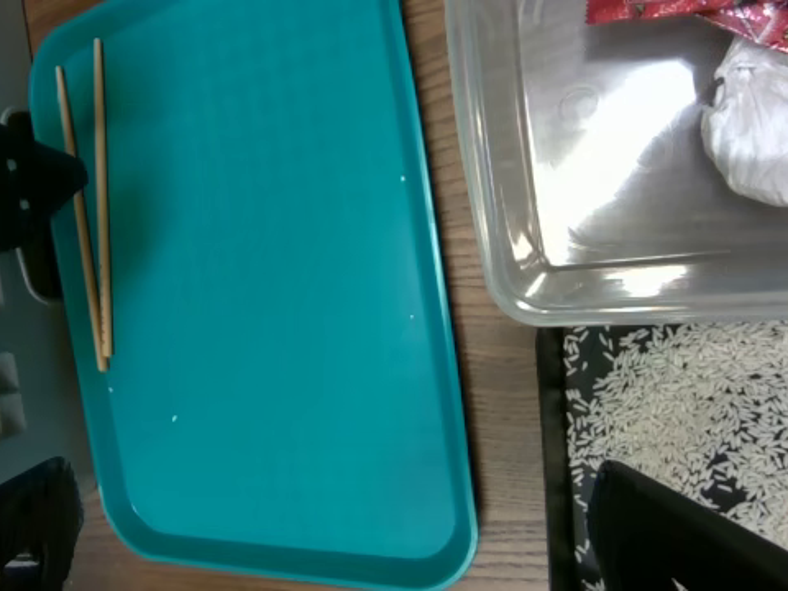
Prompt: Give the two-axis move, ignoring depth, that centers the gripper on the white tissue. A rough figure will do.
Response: right: 17 cm; up: 5 cm

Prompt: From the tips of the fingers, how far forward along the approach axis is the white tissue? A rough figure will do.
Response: about 14 cm

